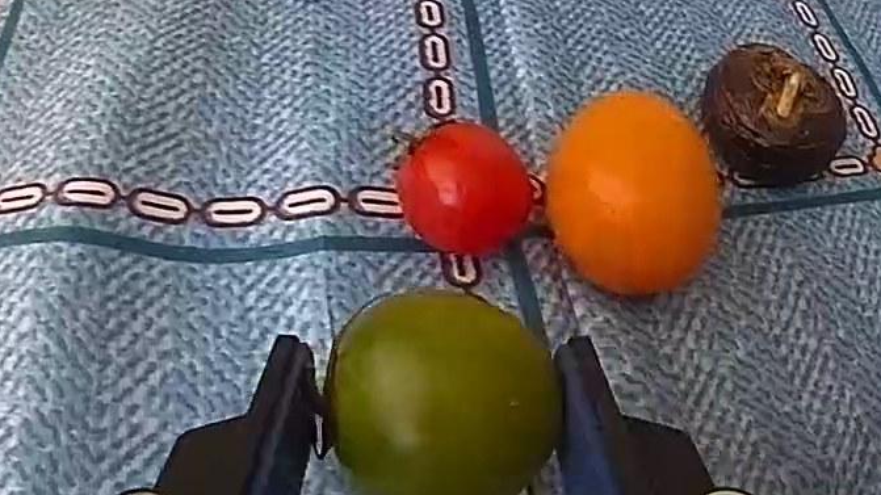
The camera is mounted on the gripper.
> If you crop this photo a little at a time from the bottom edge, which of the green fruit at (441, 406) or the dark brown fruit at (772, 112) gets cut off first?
the green fruit
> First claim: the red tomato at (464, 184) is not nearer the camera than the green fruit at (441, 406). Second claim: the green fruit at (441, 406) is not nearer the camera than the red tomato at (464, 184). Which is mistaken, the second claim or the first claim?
the second claim
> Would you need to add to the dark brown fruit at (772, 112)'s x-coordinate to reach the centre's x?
no
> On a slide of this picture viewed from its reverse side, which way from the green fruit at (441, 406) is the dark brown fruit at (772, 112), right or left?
left
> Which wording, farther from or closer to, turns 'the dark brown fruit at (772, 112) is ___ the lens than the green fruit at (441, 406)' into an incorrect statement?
closer to
